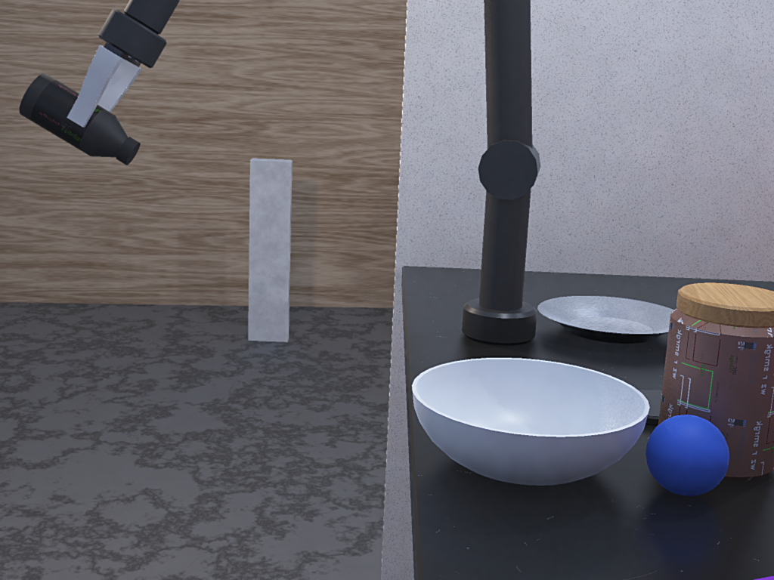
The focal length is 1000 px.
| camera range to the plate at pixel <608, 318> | 117.7 cm. |
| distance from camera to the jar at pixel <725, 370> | 71.4 cm. |
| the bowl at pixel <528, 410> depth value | 81.0 cm. |
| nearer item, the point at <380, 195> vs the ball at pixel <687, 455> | The ball at pixel <687, 455>. |
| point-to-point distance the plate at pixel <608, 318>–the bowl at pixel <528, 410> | 40.0 cm. |
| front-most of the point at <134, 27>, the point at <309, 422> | The point at <134, 27>. |
